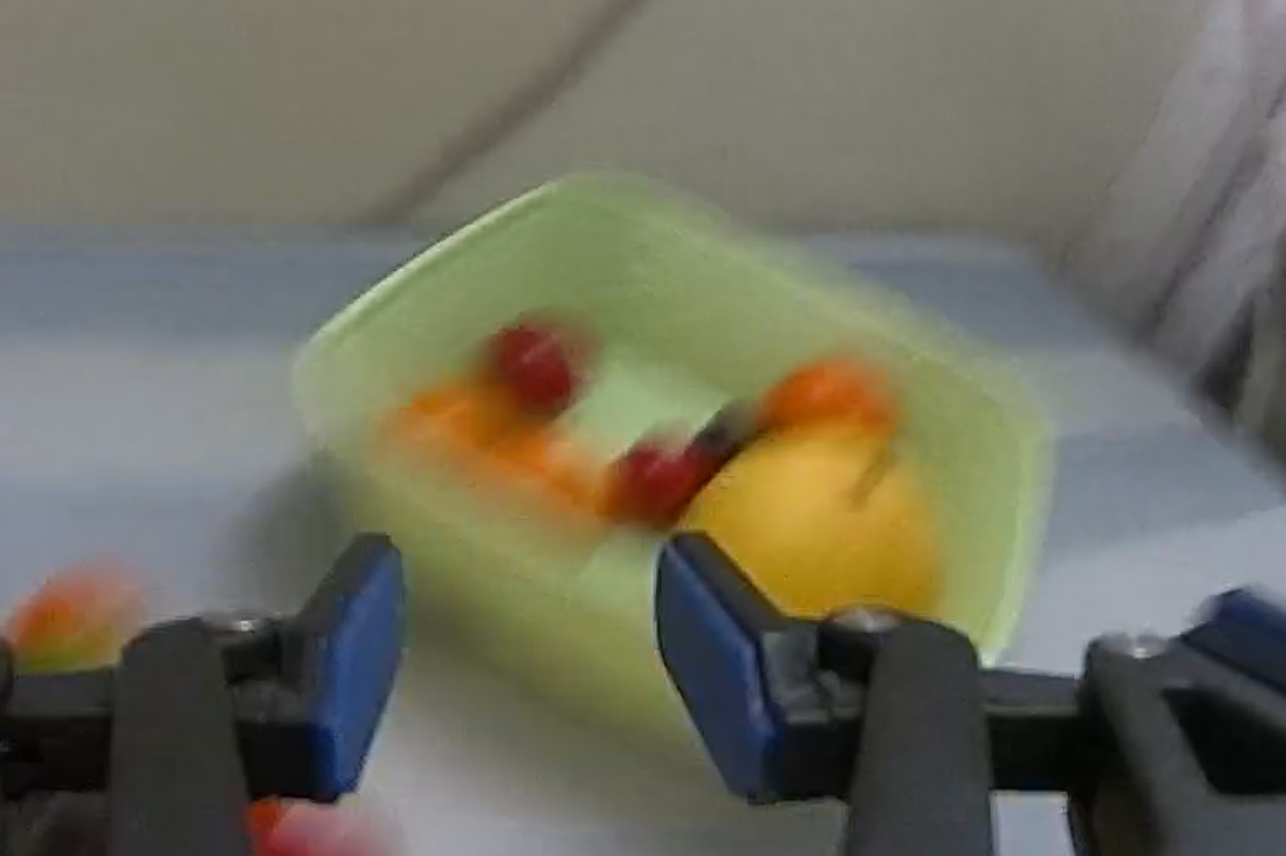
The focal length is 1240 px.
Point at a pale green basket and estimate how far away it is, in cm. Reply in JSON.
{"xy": [698, 308], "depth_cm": 38.5}
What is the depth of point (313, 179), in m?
0.411
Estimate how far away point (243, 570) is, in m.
0.271
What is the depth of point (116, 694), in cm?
9.0
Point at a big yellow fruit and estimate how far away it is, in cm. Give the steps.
Location: (827, 516)
Opposite edges: (683, 526), (933, 518)
Span in pixels = sqrt((933 - 683)^2 + (526 - 518)^2) = 250 px
Physical span: about 5.7 cm
Depth = focal length * physical span / span in pixels = 1240 * 5.7 / 250 = 28.3 cm
